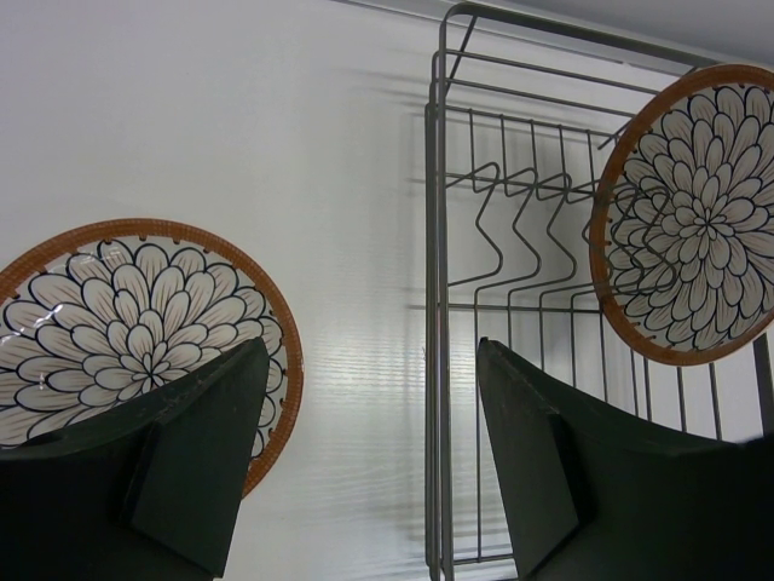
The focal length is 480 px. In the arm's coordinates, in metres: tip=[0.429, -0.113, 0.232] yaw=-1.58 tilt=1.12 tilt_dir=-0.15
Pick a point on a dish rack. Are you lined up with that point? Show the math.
Dish rack: pixel (523, 132)
Going straight down, the gripper lands at: (302, 377)
Gap right in the image ≈ 0.199 m
Gap up in the image ≈ 0.228 m
Image right, in the arm's axes = (cos(yaw), sin(yaw)) = (cos(-1.58), sin(-1.58)) = (-0.009, -1.000)
Image up, in the arm's axes = (-sin(yaw), cos(yaw)) = (1.000, -0.009)
Move = gap right × image right + gap up × image up = 0.199 × (-0.009, -1.000) + 0.228 × (1.000, -0.009) = (0.226, -0.201) m
Target = tip + move = (0.429, -0.113) + (0.226, -0.201) = (0.655, -0.314) m
Distance to move = √(0.226² + (-0.201)²) = 0.302 m
Lined up (within 0.02 m)? 0.302 ≥ 0.02, so no
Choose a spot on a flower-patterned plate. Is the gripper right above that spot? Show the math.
Flower-patterned plate: pixel (116, 308)
Going straight down, the gripper lands at: (302, 377)
Gap right in the image ≈ -0.126 m
Gap up in the image ≈ 0.047 m
Image right, in the arm's axes = (cos(yaw), sin(yaw)) = (cos(-1.58), sin(-1.58)) = (-0.009, -1.000)
Image up, in the arm's axes = (-sin(yaw), cos(yaw)) = (1.000, -0.009)
Move = gap right × image right + gap up × image up = -0.126 × (-0.009, -1.000) + 0.047 × (1.000, -0.009) = (0.048, 0.126) m
Target = tip + move = (0.429, -0.113) + (0.048, 0.126) = (0.477, 0.013) m
Distance to move = √(0.048² + 0.126²) = 0.135 m
Lined up (within 0.02 m)? 0.135 ≥ 0.02, so no
